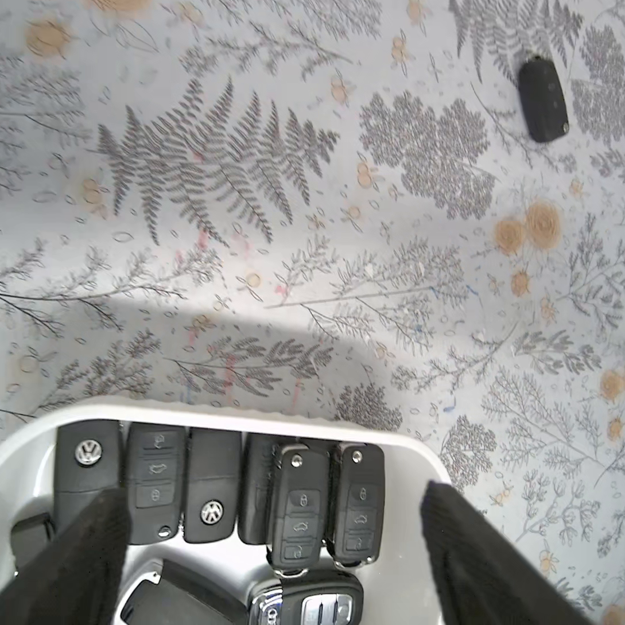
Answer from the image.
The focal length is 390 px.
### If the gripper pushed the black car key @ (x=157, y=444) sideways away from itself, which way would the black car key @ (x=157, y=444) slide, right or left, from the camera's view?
left

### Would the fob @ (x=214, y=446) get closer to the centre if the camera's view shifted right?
no

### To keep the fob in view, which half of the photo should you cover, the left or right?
right

